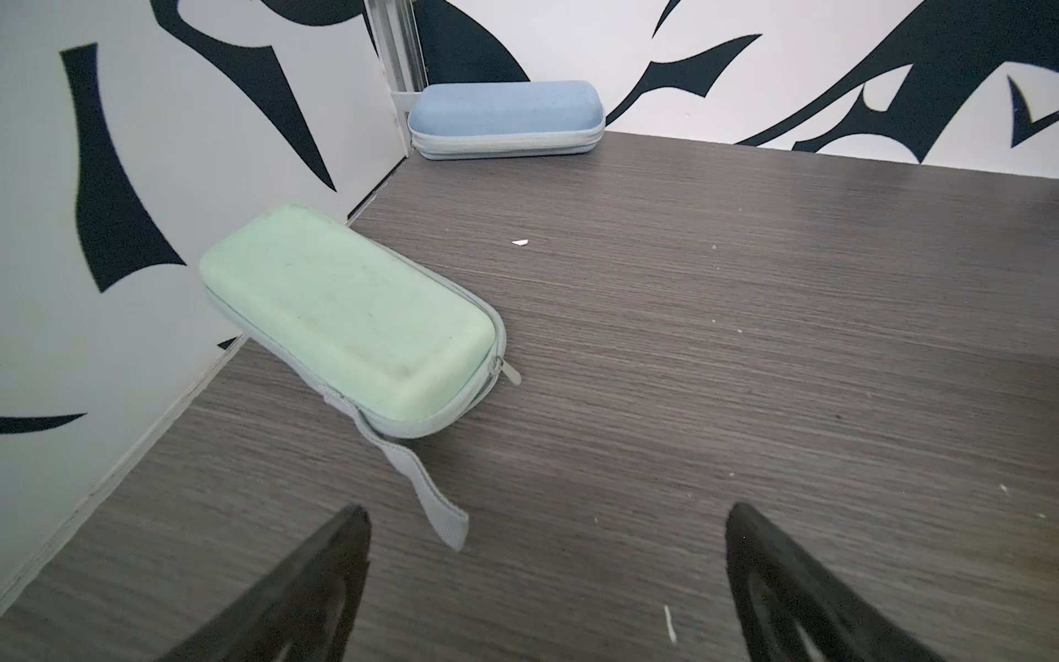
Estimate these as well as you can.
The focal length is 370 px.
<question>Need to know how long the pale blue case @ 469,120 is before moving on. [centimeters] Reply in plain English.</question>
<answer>Tip to tip, the pale blue case @ 469,120 measures about 17.9cm.</answer>
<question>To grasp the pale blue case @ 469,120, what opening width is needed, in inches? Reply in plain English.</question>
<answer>A gripper closing on the pale blue case @ 469,120 needs an opening of about 2.8in.</answer>
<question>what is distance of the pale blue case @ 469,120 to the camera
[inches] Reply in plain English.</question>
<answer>Looking through the camera, the pale blue case @ 469,120 is about 13.1in away.</answer>
